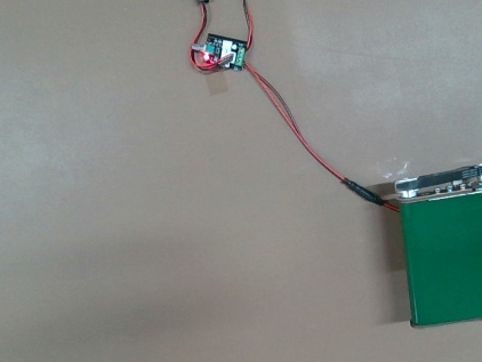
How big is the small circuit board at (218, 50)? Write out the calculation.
True size ≈ 4.8 cm
Edge pixels: (204, 47), (243, 56)
Size in the image = √((243 - 204)² + (56 - 47)²) = 40 px
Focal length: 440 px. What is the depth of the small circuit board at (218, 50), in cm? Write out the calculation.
Depth = focal length · true size / size in the image = 440 · 4.8 / 40 = 52.8 cm
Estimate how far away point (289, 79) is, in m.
0.55
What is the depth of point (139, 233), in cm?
58.7
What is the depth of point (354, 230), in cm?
57.6
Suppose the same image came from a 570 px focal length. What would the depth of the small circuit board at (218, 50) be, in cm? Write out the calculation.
Depth = focal length · true size / size in the image = 570 · 4.8 / 40 = 68.4 cm
